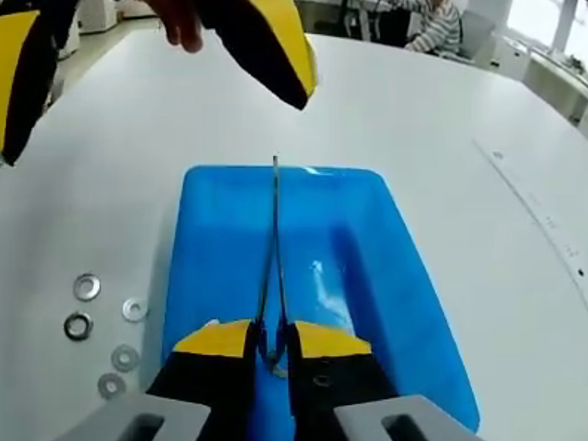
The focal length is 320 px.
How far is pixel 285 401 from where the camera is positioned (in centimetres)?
14.1

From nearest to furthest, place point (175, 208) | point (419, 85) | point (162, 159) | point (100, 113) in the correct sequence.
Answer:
point (175, 208) < point (162, 159) < point (100, 113) < point (419, 85)

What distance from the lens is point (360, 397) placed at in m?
0.067

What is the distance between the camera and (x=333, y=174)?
194mm

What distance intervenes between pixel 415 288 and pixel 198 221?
12.9 centimetres

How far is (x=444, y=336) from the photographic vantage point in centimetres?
12.3

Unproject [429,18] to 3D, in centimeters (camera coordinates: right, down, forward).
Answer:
(90.8, -126.3, 157.8)

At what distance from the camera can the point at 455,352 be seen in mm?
117

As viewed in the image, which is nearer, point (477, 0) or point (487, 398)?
point (487, 398)

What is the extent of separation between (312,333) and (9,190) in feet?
0.934

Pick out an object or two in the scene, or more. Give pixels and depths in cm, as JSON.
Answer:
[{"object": "shallow blue plastic rectangular container", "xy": [370, 266], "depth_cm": 19.4}]

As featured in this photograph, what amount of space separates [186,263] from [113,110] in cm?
26.6

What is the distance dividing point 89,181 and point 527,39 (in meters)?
5.540

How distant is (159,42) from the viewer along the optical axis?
1.646 feet

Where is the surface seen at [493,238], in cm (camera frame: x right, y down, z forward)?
(18.4, 2.2, 24.8)

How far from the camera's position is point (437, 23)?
148.5cm

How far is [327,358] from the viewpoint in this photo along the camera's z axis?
8.7cm

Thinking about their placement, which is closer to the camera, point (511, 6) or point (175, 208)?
point (175, 208)
